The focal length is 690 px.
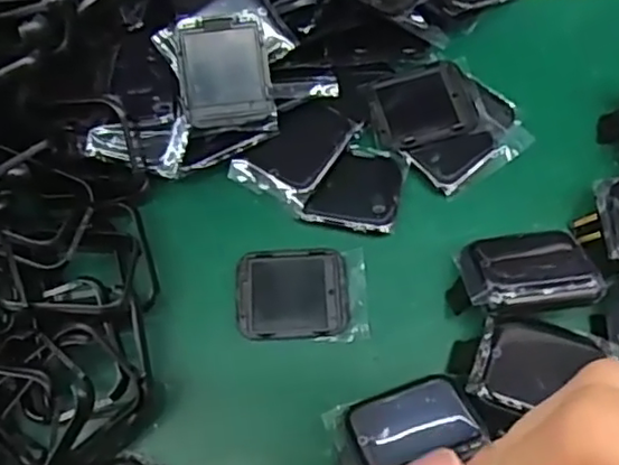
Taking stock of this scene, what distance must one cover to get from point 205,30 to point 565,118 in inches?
5.76

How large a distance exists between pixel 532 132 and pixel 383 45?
2.71 inches

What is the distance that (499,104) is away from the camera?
0.909 ft

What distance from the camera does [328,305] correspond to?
251mm

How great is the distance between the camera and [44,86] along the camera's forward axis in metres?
0.258

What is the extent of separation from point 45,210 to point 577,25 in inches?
9.16

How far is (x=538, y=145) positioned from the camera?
0.888 ft

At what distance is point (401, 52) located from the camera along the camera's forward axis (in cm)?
27.9

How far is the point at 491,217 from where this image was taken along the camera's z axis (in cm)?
26.3

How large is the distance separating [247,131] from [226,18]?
0.042 meters

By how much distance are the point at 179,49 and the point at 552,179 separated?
150 millimetres

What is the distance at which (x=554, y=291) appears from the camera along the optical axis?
0.226 metres

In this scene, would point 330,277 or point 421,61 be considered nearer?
point 330,277

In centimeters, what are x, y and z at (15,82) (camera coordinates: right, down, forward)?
(-11.1, -5.7, 26.1)

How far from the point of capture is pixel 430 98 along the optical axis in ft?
0.897

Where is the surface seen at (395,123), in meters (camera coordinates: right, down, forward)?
(0.034, -0.042, 0.270)

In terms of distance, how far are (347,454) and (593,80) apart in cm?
18.4

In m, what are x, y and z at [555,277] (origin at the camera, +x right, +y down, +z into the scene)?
(0.083, 0.015, 0.231)

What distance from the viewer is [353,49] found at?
27.7cm

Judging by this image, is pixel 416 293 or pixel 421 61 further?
pixel 421 61
